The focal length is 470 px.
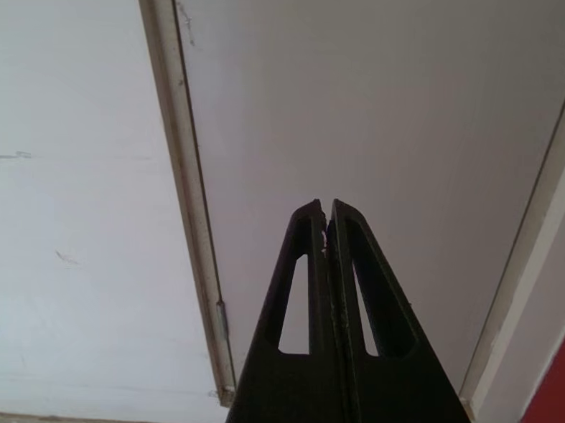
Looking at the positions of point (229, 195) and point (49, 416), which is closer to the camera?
point (229, 195)

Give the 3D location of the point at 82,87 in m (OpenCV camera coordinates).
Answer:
(-0.274, -0.171, 0.647)

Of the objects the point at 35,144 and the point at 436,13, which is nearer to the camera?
the point at 436,13

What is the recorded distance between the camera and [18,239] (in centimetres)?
83.0

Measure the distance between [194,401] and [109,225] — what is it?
53.0cm

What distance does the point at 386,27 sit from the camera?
1.942 ft

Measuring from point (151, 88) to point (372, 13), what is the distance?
0.995 feet

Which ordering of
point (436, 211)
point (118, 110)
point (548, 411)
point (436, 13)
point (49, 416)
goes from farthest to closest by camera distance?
point (49, 416)
point (548, 411)
point (436, 211)
point (118, 110)
point (436, 13)

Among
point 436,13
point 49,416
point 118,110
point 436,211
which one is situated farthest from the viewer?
point 49,416

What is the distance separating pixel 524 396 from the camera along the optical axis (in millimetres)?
934

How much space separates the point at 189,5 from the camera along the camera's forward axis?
600mm

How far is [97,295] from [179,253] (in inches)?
8.64

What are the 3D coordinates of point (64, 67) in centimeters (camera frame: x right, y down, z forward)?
(-29.0, -19.4, 63.2)

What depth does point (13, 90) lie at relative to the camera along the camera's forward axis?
66.0cm

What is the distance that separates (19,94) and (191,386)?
27.69 inches

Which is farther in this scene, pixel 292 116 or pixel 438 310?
pixel 438 310

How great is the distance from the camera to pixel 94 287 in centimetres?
88.2

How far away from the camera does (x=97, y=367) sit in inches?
41.01

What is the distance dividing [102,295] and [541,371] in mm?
867

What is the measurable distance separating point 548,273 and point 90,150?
745 mm

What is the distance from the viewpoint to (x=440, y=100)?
63.8 centimetres

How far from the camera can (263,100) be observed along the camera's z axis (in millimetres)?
663

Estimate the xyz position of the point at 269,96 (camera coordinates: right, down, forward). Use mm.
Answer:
(-17, -161, 659)
